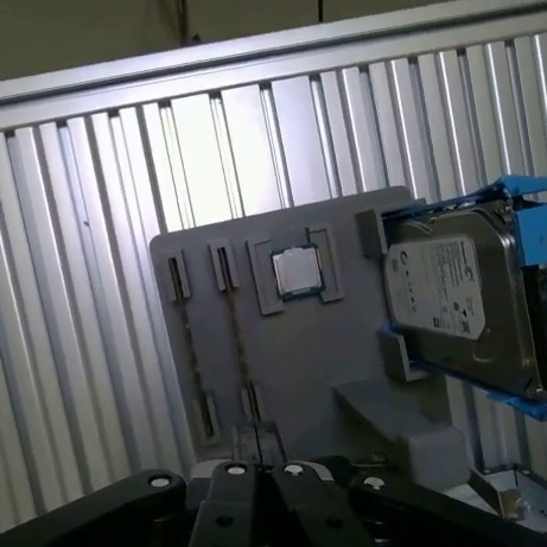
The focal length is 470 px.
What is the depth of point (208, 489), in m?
0.11
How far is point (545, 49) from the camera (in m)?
0.37
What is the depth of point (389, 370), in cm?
35.9
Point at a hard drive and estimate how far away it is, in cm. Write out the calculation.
Position in the image: (471, 291)
Edge pixels: (466, 198), (481, 384)
Apparent span = sqrt((481 - 466)**2 + (384 - 198)**2) = 187 px
Actual span ~ 10.4 cm
Depth = focal length * actual span / apparent span = 470 * 10.4 / 187 = 26.1 cm
